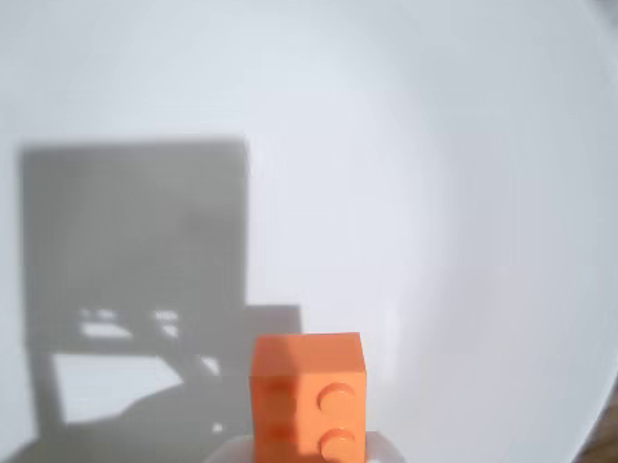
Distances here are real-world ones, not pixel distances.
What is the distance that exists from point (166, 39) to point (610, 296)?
13.2cm

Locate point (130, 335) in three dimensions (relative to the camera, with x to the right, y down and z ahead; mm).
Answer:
(-55, 32, 143)

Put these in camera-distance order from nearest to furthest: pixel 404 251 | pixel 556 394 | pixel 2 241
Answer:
pixel 556 394 < pixel 404 251 < pixel 2 241

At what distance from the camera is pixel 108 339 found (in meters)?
0.14

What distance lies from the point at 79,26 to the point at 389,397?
0.14m

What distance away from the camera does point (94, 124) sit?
14.8 centimetres

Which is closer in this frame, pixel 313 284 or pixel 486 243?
pixel 486 243

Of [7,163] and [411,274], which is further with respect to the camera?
[7,163]

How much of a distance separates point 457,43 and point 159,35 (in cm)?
8.3

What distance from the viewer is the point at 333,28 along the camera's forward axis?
13.4 cm

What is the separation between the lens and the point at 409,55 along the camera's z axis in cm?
12.6

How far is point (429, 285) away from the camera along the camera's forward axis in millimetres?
119

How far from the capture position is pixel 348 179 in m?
0.13

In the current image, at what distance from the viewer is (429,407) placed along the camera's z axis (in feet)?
0.37

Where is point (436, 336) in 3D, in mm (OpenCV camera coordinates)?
(31, 26, 116)

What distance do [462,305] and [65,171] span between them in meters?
0.12

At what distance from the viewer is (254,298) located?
138 millimetres

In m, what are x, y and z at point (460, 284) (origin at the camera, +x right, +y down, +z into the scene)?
(0.036, 0.013, 0.115)

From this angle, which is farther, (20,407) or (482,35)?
(20,407)

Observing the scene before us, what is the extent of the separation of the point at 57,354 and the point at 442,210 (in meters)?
0.12

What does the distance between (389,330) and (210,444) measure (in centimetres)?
6.0

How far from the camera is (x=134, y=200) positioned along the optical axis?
145 millimetres

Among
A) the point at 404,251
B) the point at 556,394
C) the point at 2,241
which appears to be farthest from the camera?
the point at 2,241
